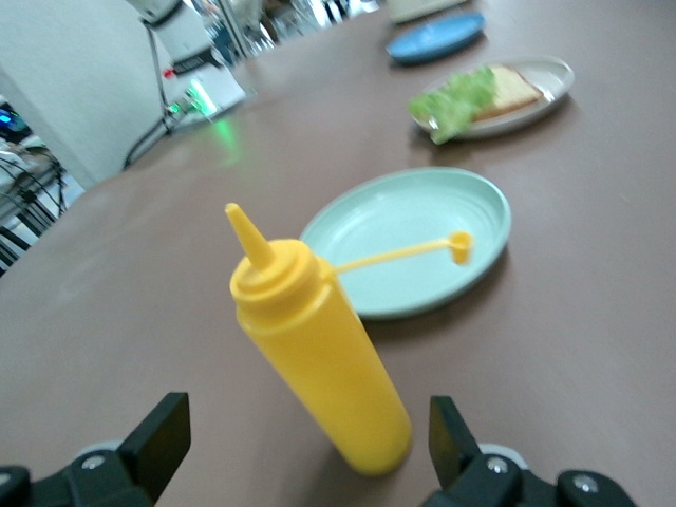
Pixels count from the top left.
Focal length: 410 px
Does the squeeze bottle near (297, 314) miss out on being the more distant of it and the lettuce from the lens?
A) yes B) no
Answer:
A
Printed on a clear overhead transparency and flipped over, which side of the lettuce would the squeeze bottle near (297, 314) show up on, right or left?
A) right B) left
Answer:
A
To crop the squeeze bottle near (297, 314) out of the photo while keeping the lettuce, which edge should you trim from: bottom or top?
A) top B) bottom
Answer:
B
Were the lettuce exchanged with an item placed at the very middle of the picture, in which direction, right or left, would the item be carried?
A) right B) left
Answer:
A
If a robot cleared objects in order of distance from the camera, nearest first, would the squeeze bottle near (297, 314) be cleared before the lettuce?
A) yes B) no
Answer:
A
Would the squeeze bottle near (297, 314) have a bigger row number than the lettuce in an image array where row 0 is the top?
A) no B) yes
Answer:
B
